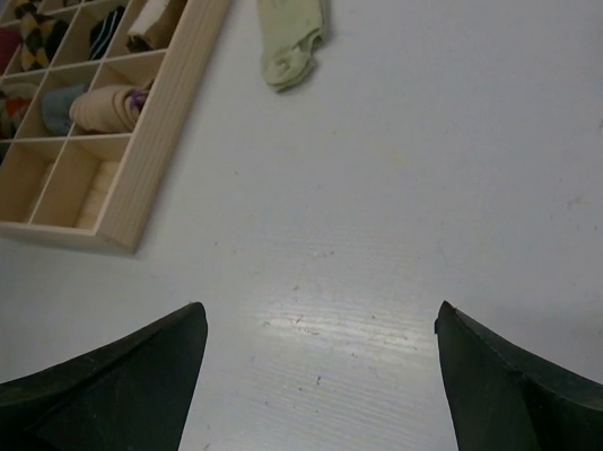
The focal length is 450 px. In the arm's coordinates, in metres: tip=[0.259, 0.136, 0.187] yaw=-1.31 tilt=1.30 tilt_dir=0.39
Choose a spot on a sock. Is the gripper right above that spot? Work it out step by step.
Sock: at (293, 20)
Going straight down, the gripper lands at: (438, 382)
Gap right in the image ≈ -0.116 m
Gap up in the image ≈ 0.375 m
Image right, in the arm's axes = (cos(yaw), sin(yaw)) = (cos(-1.31), sin(-1.31)) = (0.258, -0.966)
Image up, in the arm's axes = (-sin(yaw), cos(yaw)) = (0.966, 0.258)
Move = gap right · image right + gap up · image up = -0.116 · (0.258, -0.966) + 0.375 · (0.966, 0.258) = (0.332, 0.209) m
Goal = tip + move = (0.259, 0.136) + (0.332, 0.209) = (0.591, 0.345) m
Length of the move = √(0.332² + 0.209²) = 0.392 m
Lined up (within 0.02 m)? 0.392 ≥ 0.02, so no
